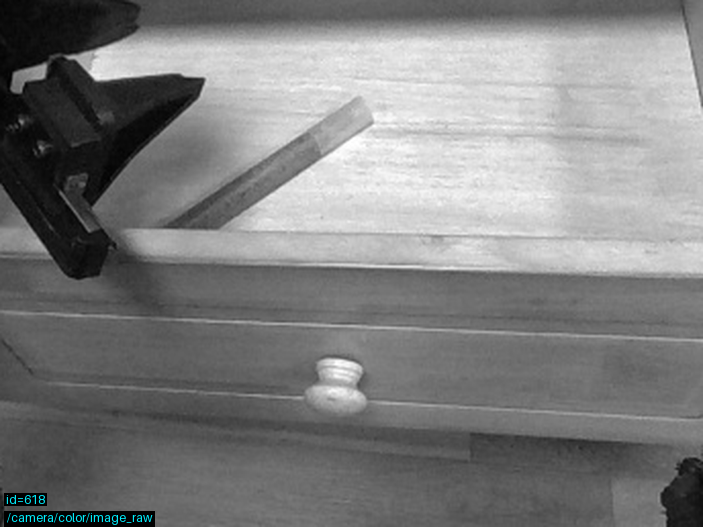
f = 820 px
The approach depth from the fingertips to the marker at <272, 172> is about 30cm.
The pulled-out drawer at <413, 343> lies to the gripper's right.
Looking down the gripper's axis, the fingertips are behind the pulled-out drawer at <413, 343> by 17cm.
